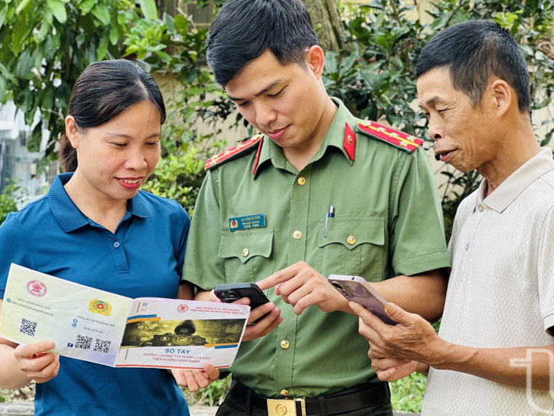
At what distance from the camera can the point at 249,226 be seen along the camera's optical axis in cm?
207

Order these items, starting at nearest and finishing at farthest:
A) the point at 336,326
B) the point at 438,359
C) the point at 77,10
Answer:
the point at 438,359
the point at 336,326
the point at 77,10

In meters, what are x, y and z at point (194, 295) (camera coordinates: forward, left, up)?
(2.18, 0.24, -0.25)

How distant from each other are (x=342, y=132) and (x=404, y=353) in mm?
632

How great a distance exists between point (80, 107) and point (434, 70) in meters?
0.93

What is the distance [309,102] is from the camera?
1.98 m

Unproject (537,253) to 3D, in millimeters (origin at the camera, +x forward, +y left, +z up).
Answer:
(1621, -561, -97)

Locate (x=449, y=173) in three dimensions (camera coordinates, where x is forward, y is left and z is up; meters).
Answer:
(5.33, -1.22, 0.24)

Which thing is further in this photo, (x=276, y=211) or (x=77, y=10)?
(x=77, y=10)

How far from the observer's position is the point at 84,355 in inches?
73.1

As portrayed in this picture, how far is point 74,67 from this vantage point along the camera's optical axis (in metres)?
4.70

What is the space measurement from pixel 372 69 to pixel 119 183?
7.66 feet

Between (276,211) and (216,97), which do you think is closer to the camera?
(276,211)

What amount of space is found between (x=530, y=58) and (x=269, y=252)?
2927 mm

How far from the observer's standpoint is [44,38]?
421cm

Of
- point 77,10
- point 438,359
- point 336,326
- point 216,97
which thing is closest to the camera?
point 438,359

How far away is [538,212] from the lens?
163cm

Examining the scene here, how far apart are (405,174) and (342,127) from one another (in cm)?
22

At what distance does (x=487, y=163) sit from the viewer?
1.81 m

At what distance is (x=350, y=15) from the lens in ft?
17.7

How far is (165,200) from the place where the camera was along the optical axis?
2.26m

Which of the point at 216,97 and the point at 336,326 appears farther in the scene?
the point at 216,97

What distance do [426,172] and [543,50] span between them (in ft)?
11.0
